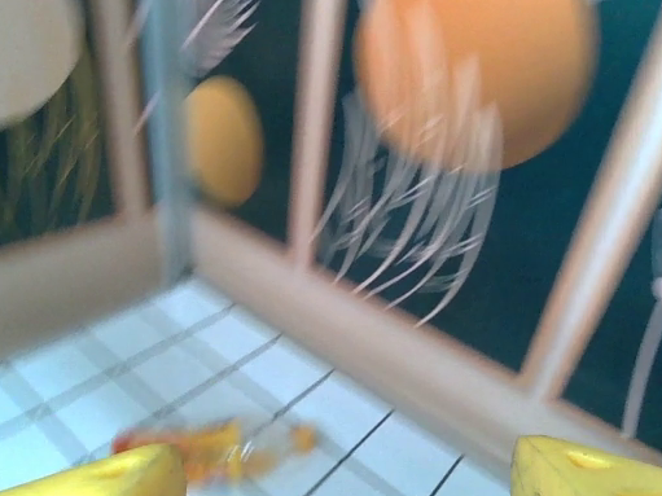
**Question:** I need to know: is pixel x=622, y=475 nearer the camera than pixel x=597, y=191 is?
**Answer:** yes

**Question:** What depth would a depth sensor at the camera report for pixel x=248, y=83?
**Answer:** about 26.7 in

**Question:** Relative to the camera, is pixel x=115, y=280 farther off than pixel x=68, y=359?
**Answer:** yes

**Question:** From this vantage point, how far off is pixel x=657, y=130?
**Answer:** about 15.9 in

**Question:** Pixel x=30, y=79 — depth?
**Answer:** about 24.6 in

**Question:** Pixel x=115, y=280 to pixel x=657, y=130, how far?
**Answer:** about 29.4 in

